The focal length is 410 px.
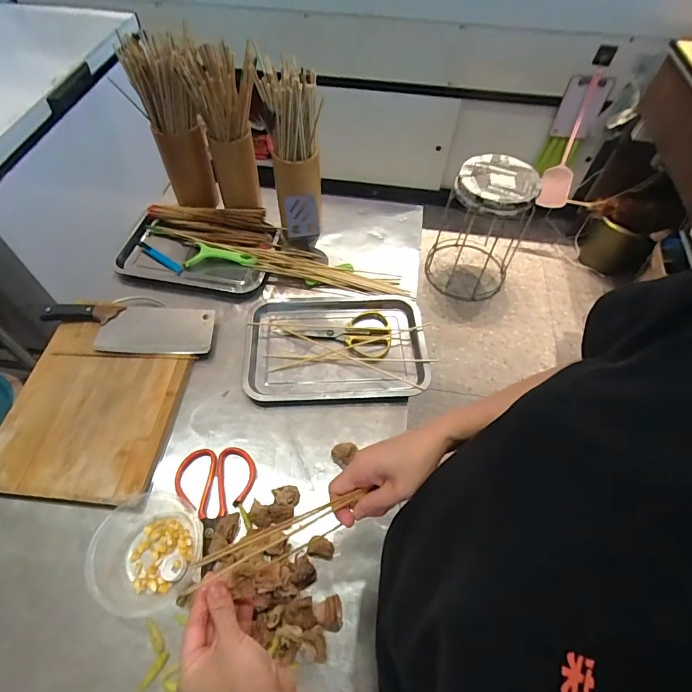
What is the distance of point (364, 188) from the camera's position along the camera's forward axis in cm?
228.1

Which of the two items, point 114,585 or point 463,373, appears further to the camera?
point 463,373

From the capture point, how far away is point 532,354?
1601 millimetres

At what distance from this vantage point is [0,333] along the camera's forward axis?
1.177 m

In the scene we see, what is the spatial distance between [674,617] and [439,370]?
4.053 feet

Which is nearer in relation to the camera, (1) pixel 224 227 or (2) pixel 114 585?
(2) pixel 114 585

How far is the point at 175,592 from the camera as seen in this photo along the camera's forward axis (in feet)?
1.631

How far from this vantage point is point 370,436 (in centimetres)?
62.8

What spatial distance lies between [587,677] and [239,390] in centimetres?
57.3

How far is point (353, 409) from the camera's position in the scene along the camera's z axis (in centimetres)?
65.0

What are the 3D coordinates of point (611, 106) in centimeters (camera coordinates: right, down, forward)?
(94.0, -84.9, 149.7)

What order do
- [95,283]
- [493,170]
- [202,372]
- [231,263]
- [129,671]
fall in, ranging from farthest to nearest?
[95,283], [493,170], [231,263], [202,372], [129,671]

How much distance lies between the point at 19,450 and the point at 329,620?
489 millimetres

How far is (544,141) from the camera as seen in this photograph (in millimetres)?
1680

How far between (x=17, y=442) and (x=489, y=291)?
165.3 cm

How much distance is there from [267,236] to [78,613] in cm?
67.5

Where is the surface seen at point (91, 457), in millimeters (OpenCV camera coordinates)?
(-364, 159, 581)

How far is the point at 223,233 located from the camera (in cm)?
86.1

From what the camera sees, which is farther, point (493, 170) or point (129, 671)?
point (493, 170)

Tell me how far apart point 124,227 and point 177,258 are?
38.54 inches

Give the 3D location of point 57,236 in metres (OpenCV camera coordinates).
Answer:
(-1.105, -0.420, 1.557)

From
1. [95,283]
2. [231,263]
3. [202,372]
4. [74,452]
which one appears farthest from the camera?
[95,283]

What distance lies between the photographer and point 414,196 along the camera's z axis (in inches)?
88.46
